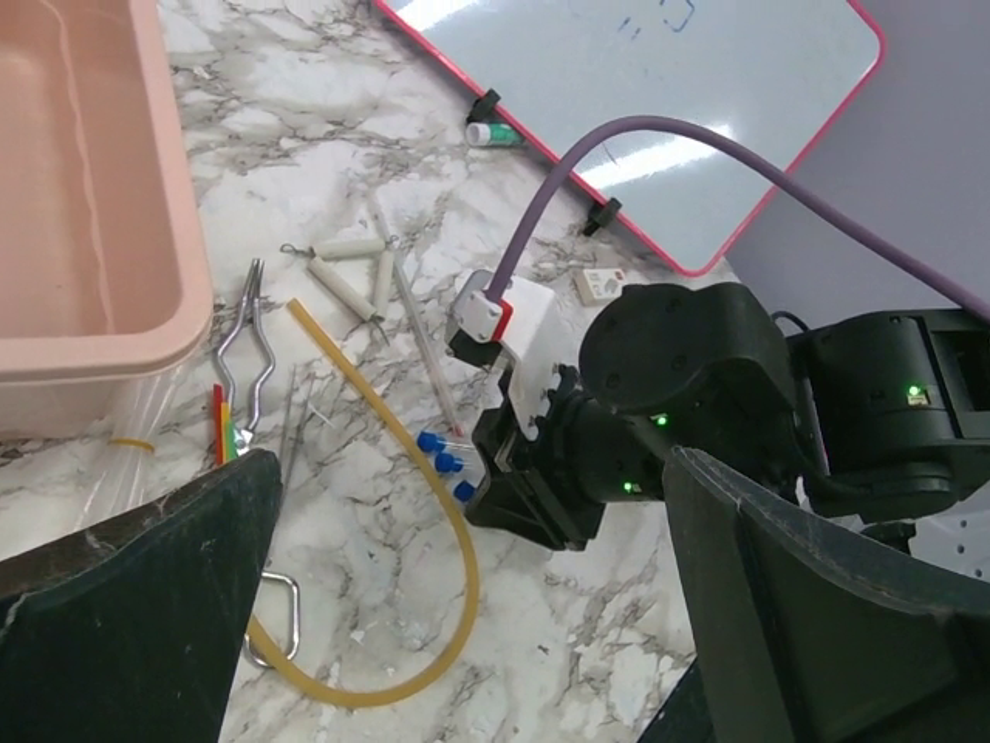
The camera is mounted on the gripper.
The remaining forward travel before the fingers are even with the pink plastic tub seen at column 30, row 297 is seven inches.
The blue cap seen at column 449, row 465 lies to the gripper's left.
The left-right offset of the amber rubber tube with respect to the end effector is four inches left.
Only counting the approach direction, the blue cap seen at column 449, row 465 is forward of the fingertip plane by seven inches.
